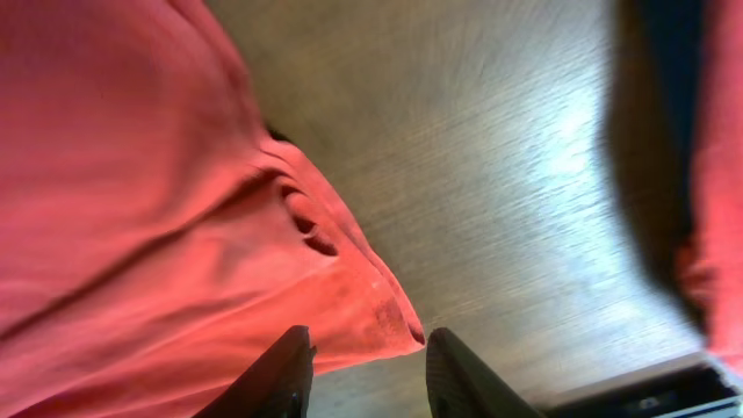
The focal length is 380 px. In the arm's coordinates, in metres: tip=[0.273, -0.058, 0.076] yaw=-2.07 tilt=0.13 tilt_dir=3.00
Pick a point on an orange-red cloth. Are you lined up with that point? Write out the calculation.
Orange-red cloth: at (184, 247)
Where the gripper would land: (360, 180)
Error right in the image: about -0.087 m
Error up in the image: about -0.034 m
Image right, in the arm's axes = (cos(yaw), sin(yaw)) = (cos(-2.07), sin(-2.07)) = (-0.479, -0.878)
Image up, in the arm's axes = (-sin(yaw), cos(yaw)) = (0.878, -0.479)
Move = error right * image right + error up * image up = -0.087 * (-0.479, -0.878) + (-0.034) * (0.878, -0.479) = (0.012, 0.093) m
New position = tip + move = (0.273, -0.058) + (0.012, 0.093) = (0.285, 0.035) m
Distance to move = sqrt(0.012^2 + 0.093^2) = 0.094 m
Lined up (within 0.02 m)? 0.094 >= 0.02, so no
